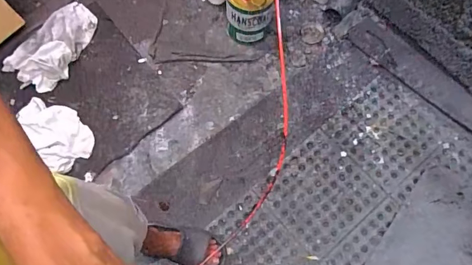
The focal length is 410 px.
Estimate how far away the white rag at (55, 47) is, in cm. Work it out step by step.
Edge pixels: (23, 86), (95, 16)
Actual size ≈ 35.6 cm
Apparent size = √((95 − 23)² + (86 − 16)²) = 100 px
Distance = focal length × actual size ÷ apparent size = 410 × 35.6 ÷ 100 = 146.0 cm
